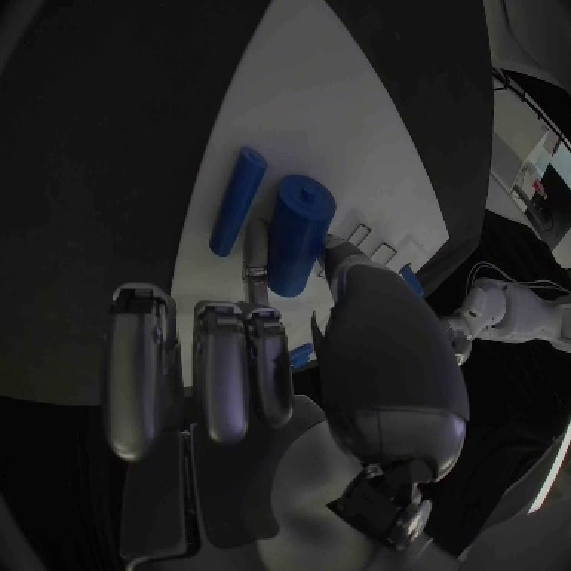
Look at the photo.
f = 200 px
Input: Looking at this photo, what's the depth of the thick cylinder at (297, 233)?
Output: I'd say 0.098 m.
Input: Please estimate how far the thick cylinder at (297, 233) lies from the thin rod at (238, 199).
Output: That's roughly 0.032 m.
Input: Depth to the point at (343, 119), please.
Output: Around 0.093 m.
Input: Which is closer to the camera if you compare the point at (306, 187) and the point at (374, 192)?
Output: The point at (306, 187) is closer.
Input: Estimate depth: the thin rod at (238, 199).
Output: Around 0.090 m.
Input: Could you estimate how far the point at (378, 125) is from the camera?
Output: It's 0.101 m away.
